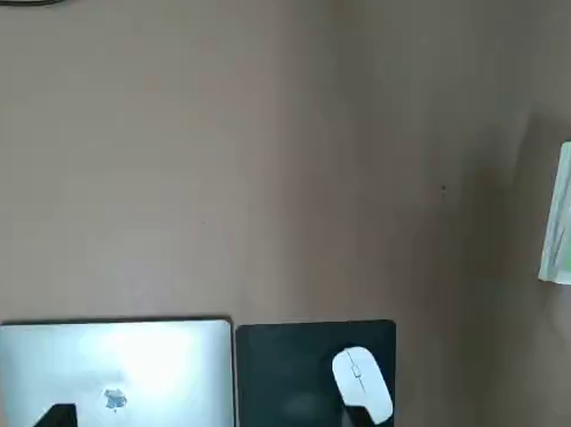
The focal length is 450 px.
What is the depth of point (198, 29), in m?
0.528
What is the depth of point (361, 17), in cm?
52.6
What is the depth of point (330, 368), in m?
0.589
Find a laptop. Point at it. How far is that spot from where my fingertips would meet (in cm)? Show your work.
Where the fingertips would meet: at (213, 411), depth ≈ 15.6 cm
Laptop: at (148, 383), depth ≈ 58.8 cm
Ahead = object depth - fingertip depth = 58.8 - 15.6 = 43.2 cm
Right of the fingertips ≈ -10.7 cm
Down from the fingertips ≈ 10.4 cm
Total distance = √(ahead² + right² + down²) = √(43.2² + (-10.7)² + 10.4²) = 45.7 cm
